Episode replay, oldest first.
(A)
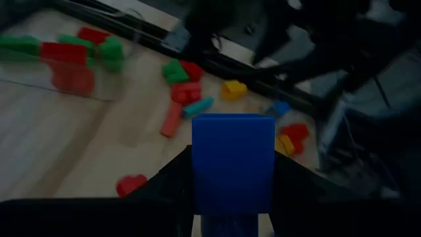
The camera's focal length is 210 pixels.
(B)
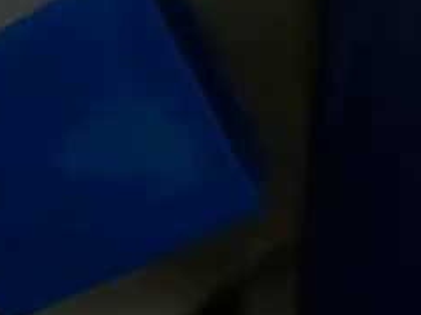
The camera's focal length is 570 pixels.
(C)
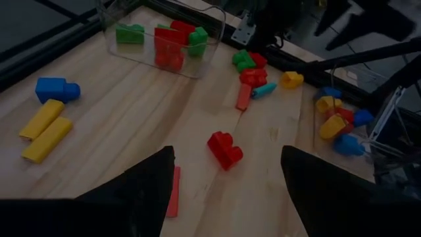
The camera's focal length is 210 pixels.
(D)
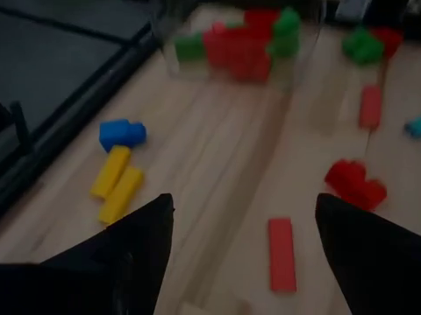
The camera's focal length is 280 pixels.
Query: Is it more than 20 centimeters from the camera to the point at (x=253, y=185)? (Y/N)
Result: Y
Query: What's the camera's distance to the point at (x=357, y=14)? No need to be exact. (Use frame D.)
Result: 51 centimeters
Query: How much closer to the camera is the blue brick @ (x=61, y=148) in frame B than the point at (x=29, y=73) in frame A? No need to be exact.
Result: 32 centimeters
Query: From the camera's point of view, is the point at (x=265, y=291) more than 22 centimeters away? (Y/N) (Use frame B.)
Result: N
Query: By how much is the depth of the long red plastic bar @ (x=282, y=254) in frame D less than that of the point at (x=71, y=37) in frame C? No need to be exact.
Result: 16 centimeters
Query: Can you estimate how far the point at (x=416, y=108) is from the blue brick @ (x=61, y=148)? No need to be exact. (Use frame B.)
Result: 4 centimeters
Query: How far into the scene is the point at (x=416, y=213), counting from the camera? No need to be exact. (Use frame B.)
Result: 8 centimeters
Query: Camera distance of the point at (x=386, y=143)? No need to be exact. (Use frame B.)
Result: 7 centimeters
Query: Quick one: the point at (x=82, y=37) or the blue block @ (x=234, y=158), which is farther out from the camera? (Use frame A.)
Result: the point at (x=82, y=37)
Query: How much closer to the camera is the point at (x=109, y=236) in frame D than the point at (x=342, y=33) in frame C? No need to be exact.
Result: 29 centimeters
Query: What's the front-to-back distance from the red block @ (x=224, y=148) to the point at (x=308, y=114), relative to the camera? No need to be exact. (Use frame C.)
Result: 17 centimeters
